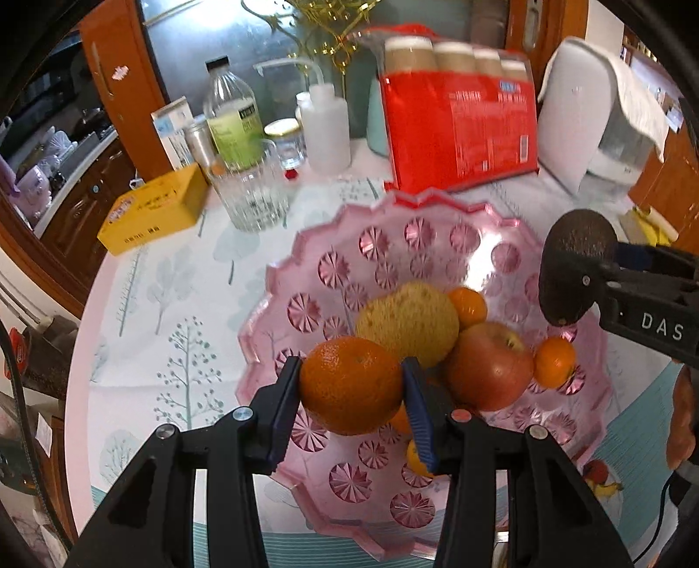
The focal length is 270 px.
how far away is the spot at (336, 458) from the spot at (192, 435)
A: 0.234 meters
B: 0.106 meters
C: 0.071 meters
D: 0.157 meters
B: 0.106 meters
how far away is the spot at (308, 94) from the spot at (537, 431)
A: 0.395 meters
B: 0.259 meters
A: 0.395 meters
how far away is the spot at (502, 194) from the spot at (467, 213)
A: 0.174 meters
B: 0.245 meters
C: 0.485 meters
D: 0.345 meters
A: 0.174 meters
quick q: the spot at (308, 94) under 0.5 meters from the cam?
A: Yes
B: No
A: Yes
